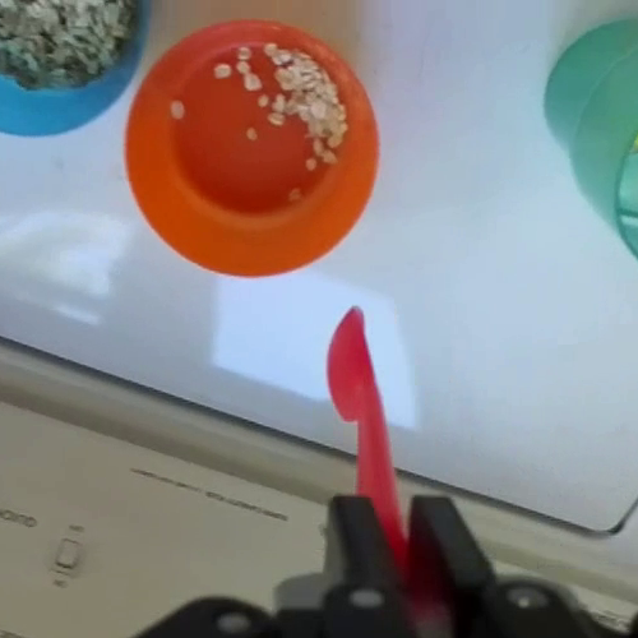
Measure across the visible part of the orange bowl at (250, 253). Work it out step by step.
Real size: about 12.0 cm
Edge pixels: (125, 148), (379, 148)
Apparent size = 379 - 125 = 254 px
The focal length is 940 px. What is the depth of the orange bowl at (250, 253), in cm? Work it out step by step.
Distance from the camera = focal length * real size / apparent size = 940 * 12.0 / 254 = 44.4 cm
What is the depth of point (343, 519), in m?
0.16
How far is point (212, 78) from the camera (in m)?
0.46
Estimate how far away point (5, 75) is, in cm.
46.1
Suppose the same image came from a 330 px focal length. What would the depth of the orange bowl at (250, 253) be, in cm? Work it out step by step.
Distance from the camera = focal length * real size / apparent size = 330 * 12.0 / 254 = 15.6 cm
